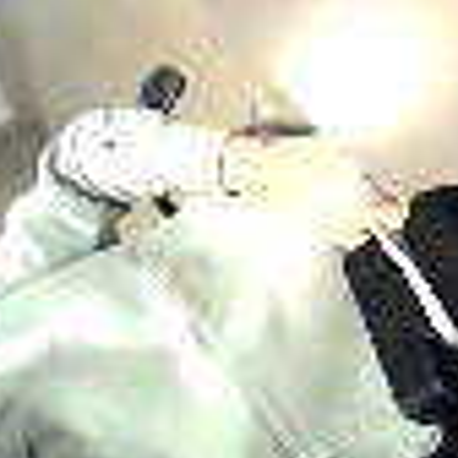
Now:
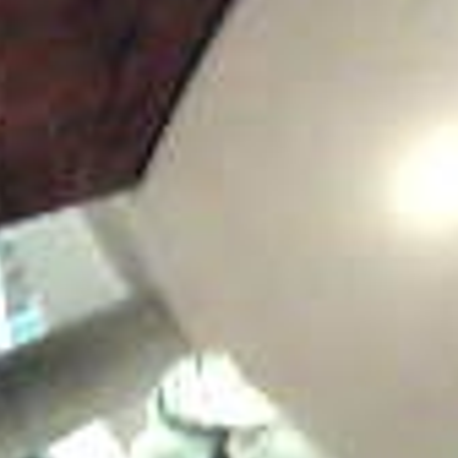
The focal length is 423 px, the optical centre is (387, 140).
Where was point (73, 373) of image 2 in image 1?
out of view
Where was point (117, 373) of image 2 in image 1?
out of view
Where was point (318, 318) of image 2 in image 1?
out of view
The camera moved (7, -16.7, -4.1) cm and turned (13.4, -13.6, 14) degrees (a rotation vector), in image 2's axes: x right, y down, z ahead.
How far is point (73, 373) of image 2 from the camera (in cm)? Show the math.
In image 1: out of view, so can't triangulate
Depth by eye ≈ 189.4 cm
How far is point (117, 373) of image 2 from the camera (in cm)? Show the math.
In image 1: out of view, so can't triangulate
Depth by eye ≈ 205.4 cm
